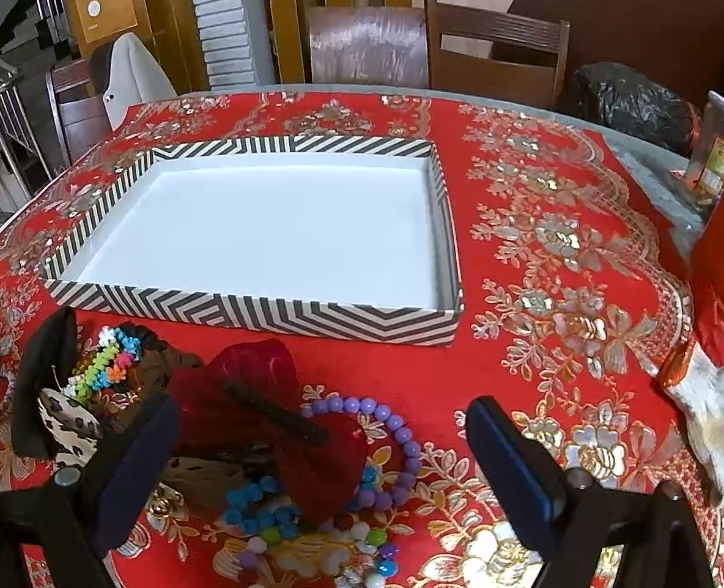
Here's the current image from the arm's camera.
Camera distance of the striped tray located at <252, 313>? 226 mm.
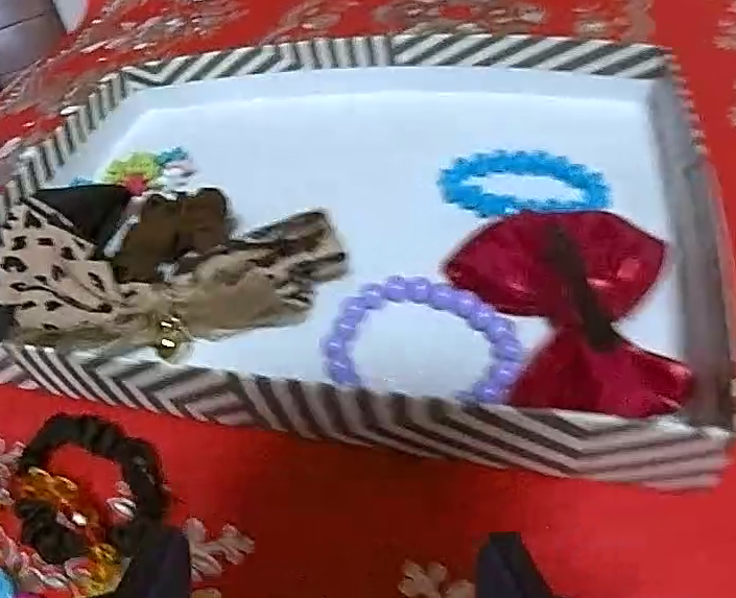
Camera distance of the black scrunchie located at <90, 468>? 216 mm.
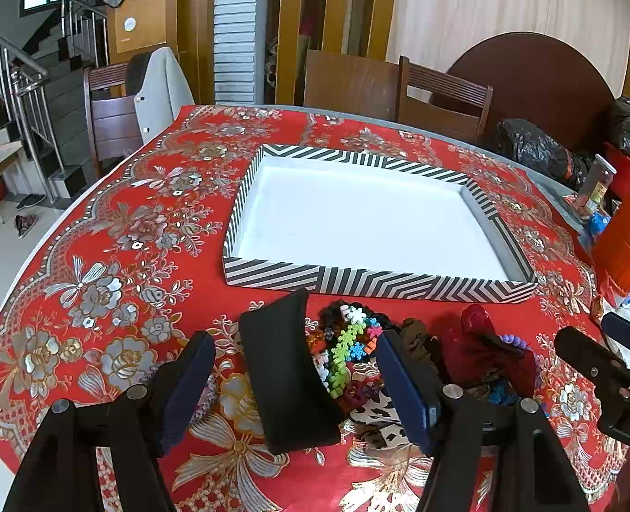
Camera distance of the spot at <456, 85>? 825 mm.
